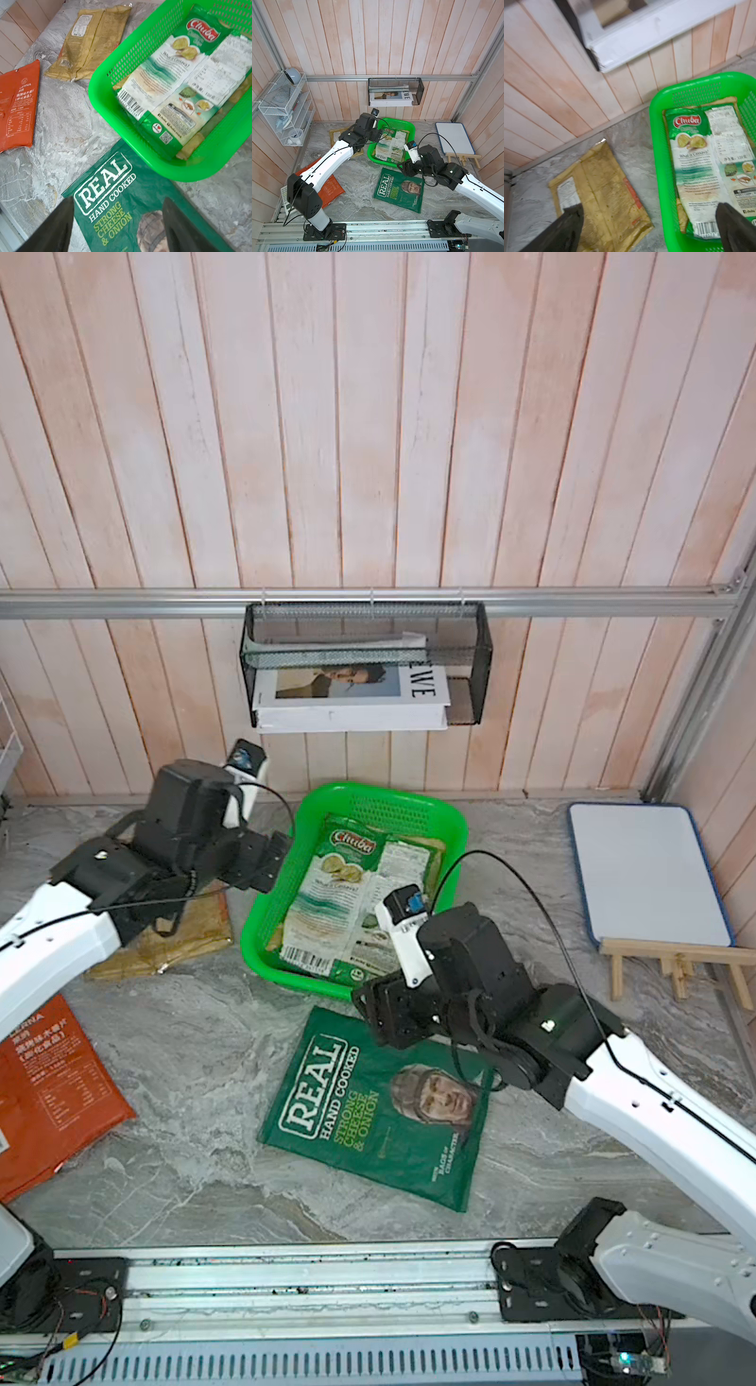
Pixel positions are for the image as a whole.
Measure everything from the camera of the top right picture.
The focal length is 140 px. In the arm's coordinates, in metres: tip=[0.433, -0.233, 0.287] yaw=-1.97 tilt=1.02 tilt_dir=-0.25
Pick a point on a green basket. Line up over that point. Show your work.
Green basket: at (702, 80)
Where the gripper would land: (675, 214)
Error right in the image ≈ 0.097 m
Error up in the image ≈ 0.277 m
Image right, in the arm's axes = (cos(yaw), sin(yaw)) = (cos(-1.97), sin(-1.97)) = (-0.389, -0.921)
Image up, in the arm's axes = (-sin(yaw), cos(yaw)) = (0.921, -0.389)
Move = error right * image right + error up * image up = 0.097 * (-0.389, -0.921) + 0.277 * (0.921, -0.389) = (0.217, -0.197) m
Goal = tip + move = (0.433, -0.233) + (0.217, -0.197) = (0.650, -0.430) m
Distance to move = sqrt(0.217^2 + (-0.197)^2) = 0.293 m
Lined up before moving (within 0.02 m)? 0.293 >= 0.02, so no
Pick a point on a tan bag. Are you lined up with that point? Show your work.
Tan bag: at (733, 100)
Where the gripper would land: (675, 214)
Error right in the image ≈ 0.174 m
Error up in the image ≈ 0.244 m
Image right, in the arm's axes = (cos(yaw), sin(yaw)) = (cos(-1.97), sin(-1.97)) = (-0.389, -0.921)
Image up, in the arm's axes = (-sin(yaw), cos(yaw)) = (0.921, -0.389)
Move = error right * image right + error up * image up = 0.174 * (-0.389, -0.921) + 0.244 * (0.921, -0.389) = (0.157, -0.255) m
Goal = tip + move = (0.433, -0.233) + (0.157, -0.255) = (0.590, -0.488) m
Distance to move = sqrt(0.157^2 + (-0.255)^2) = 0.299 m
Lined up (within 0.02 m)? 0.299 >= 0.02, so no
